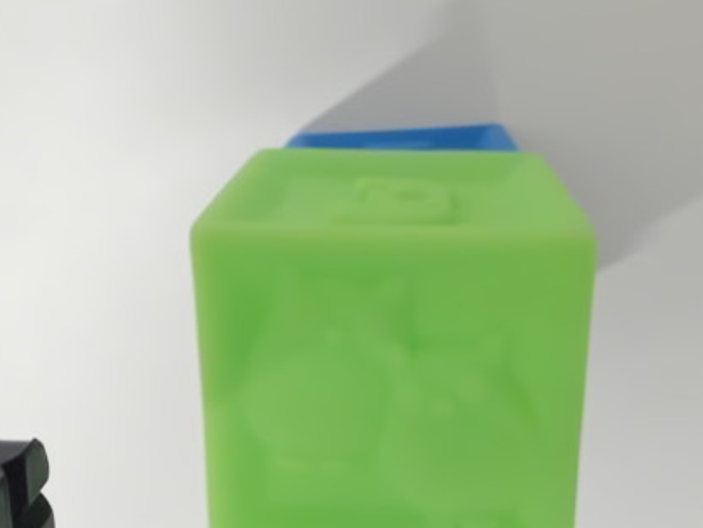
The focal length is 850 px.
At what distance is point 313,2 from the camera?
0.663 ft

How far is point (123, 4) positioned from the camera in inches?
8.07

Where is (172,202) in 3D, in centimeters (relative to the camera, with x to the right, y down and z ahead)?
(-4.5, -1.6, 22.0)

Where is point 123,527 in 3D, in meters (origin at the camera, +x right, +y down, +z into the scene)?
(-0.065, 0.075, 0.252)

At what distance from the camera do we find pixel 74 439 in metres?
0.24

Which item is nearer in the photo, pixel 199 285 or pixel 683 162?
pixel 199 285

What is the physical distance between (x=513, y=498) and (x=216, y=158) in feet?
0.41

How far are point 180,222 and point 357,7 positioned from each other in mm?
71

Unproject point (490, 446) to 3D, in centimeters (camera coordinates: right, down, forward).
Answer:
(2.0, 2.6, 12.3)

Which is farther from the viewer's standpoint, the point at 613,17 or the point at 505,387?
the point at 613,17

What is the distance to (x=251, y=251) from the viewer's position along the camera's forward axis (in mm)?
114

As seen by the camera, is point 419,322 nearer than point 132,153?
Yes

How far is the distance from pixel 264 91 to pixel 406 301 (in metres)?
0.11

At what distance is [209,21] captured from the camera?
8.07 inches

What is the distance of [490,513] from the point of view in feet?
0.41

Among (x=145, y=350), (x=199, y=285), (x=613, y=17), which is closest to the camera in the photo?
(x=199, y=285)

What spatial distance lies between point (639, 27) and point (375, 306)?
0.12 m

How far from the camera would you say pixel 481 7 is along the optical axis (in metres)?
0.20

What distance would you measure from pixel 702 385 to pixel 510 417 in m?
0.13

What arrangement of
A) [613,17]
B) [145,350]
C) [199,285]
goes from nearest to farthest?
[199,285]
[613,17]
[145,350]

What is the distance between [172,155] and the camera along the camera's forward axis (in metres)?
0.22

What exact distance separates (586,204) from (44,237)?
13.9 cm

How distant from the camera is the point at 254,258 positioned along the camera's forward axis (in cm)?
11.4
